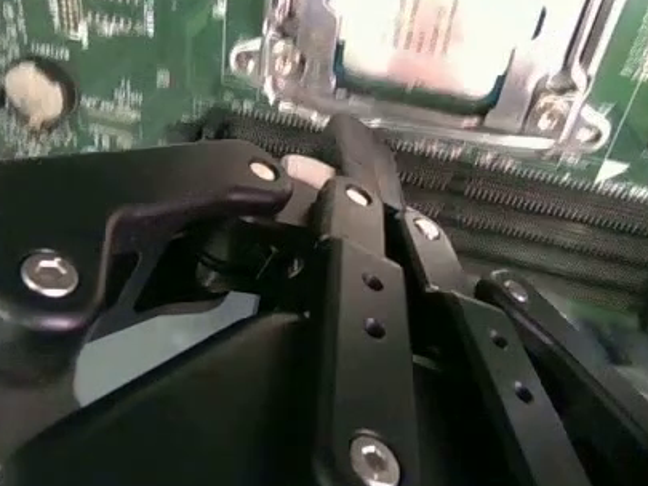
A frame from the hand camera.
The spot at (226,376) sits 7.8cm from the camera.
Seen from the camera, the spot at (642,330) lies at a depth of 20.3cm.
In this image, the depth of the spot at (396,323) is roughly 9.0cm.
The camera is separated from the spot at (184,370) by 7.6cm.
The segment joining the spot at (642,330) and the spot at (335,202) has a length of 13.4cm.
